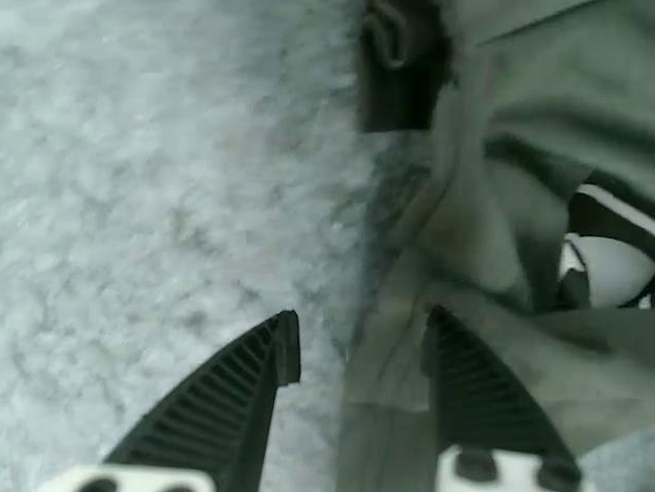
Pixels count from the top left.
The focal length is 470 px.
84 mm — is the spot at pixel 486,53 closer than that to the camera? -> No
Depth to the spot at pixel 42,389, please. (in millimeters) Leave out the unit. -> 197
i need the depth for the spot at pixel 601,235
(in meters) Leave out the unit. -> 0.165
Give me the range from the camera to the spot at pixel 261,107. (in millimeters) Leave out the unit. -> 154
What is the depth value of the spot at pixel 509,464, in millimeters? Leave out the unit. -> 77
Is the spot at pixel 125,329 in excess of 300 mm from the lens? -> No
